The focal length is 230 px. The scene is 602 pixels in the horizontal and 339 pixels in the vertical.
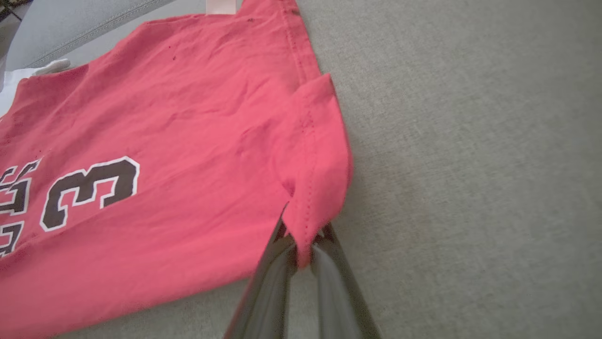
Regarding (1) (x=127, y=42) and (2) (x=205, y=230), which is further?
(1) (x=127, y=42)

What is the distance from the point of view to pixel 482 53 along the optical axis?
15.5cm

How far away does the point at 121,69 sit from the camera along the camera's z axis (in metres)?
0.196

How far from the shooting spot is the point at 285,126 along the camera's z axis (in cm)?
12.4

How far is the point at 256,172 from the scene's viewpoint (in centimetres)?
13.2

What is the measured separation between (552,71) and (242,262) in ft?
0.738

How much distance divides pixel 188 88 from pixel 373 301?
18.9cm

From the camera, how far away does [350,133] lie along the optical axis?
148 millimetres

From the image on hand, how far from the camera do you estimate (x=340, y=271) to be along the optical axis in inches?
2.70

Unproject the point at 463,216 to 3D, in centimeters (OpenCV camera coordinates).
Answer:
(8.7, 1.5, 12.3)

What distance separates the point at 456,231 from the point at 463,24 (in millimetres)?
158

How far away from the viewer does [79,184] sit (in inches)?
6.33

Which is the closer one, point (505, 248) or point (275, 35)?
point (505, 248)

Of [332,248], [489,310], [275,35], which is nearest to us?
[332,248]

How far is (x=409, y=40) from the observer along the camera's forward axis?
0.169 meters

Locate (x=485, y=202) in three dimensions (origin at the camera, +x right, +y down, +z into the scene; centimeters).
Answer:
(9.9, 0.8, 12.3)

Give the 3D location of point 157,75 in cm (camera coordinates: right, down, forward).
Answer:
(-11.9, -9.3, 18.8)

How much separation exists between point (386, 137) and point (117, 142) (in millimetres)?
190

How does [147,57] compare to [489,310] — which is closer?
[489,310]

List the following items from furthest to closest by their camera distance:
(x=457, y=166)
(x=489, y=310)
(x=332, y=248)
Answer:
(x=457, y=166) → (x=489, y=310) → (x=332, y=248)

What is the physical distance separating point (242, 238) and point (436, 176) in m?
0.113

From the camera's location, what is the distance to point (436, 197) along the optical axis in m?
0.128

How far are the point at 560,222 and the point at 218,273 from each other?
0.176 metres
